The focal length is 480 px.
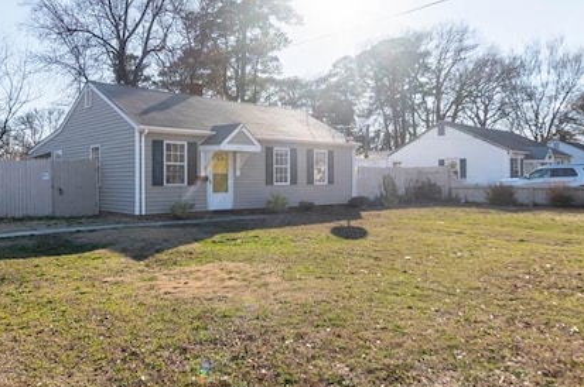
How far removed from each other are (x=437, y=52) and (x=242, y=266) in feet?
125

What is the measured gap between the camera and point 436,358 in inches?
147

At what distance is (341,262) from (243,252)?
1.85 meters

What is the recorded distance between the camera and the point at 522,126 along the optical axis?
4372 cm

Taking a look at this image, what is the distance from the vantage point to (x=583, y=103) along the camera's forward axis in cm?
3826

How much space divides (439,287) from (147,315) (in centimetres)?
341

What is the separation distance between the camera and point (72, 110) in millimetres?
16708

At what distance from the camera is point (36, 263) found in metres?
7.27

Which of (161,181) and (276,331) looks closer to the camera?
(276,331)

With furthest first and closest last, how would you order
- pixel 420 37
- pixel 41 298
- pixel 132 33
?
pixel 420 37, pixel 132 33, pixel 41 298

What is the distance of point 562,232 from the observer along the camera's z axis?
11716 millimetres

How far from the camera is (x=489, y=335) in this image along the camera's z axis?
4.24m

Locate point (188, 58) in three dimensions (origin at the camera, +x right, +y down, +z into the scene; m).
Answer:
(-6.13, -7.99, 27.51)

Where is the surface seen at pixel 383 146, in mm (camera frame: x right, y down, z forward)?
(8466, -4450, 44785)

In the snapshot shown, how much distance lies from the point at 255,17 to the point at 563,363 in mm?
28770

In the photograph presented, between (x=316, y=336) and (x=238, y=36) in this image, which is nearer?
(x=316, y=336)

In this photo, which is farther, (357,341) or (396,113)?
(396,113)

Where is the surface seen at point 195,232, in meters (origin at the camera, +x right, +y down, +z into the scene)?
(-2.23, 0.89, 10.89)

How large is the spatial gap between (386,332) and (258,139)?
12.4 metres

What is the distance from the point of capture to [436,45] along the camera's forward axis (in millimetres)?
40421

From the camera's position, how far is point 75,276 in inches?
254

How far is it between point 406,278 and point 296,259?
1.96 metres

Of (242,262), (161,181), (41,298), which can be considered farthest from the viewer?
(161,181)
